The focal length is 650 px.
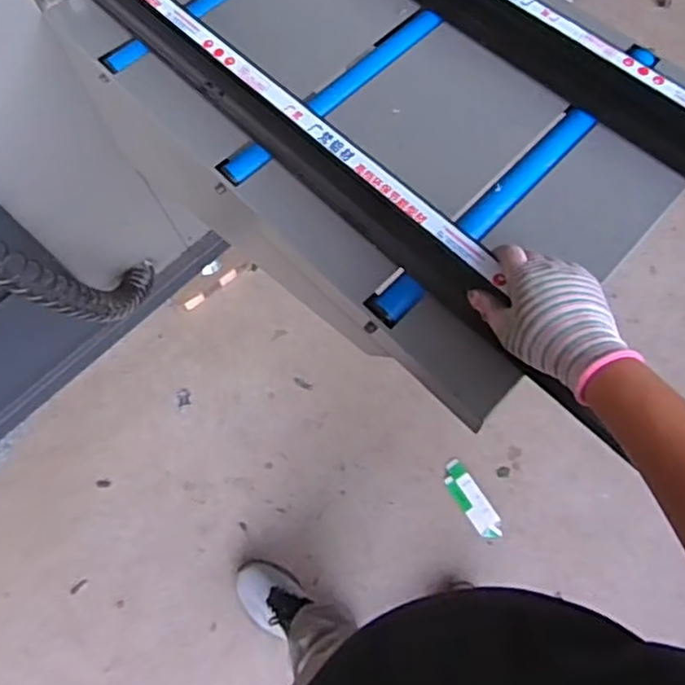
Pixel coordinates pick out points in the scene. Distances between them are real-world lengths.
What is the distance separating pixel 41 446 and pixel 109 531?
0.263 meters

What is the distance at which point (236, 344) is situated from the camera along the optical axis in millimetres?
1704

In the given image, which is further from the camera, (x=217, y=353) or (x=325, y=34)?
(x=217, y=353)

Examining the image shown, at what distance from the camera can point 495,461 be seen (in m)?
1.584

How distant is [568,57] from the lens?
28.47 inches

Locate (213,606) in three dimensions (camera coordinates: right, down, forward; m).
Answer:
(-0.269, 0.541, 1.546)

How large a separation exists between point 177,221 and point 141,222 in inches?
4.45

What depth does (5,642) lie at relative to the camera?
61.77 inches

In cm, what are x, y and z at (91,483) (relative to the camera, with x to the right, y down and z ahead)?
(-57.4, 30.6, 163.0)

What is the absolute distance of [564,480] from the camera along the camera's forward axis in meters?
1.549

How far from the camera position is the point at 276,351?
1.688 metres

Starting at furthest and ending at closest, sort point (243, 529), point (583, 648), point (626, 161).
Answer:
point (243, 529)
point (626, 161)
point (583, 648)

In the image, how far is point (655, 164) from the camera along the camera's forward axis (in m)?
0.718

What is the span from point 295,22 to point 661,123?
1.584 ft

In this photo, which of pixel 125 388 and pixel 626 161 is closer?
pixel 626 161

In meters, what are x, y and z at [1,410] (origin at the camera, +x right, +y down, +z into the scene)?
(-0.736, 0.132, 1.508)

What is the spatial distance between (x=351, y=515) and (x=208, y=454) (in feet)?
1.219

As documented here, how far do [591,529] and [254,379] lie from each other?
845mm

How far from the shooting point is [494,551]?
151.9 centimetres

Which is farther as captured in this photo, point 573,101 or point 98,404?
point 98,404

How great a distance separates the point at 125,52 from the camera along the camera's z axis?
2.719 feet

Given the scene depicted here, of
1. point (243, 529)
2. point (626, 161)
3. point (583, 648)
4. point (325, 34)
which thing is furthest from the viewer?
point (243, 529)

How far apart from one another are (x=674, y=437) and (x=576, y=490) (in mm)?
1128
